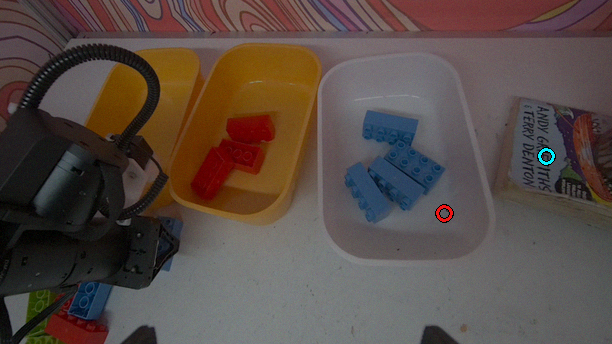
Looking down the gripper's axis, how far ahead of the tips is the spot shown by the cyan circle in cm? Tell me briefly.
The spot shown by the cyan circle: 22.6 centimeters.
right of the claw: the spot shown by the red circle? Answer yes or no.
Yes
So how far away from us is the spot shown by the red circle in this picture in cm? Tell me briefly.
I'd say 33.2 centimeters.
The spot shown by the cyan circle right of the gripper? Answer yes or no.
Yes
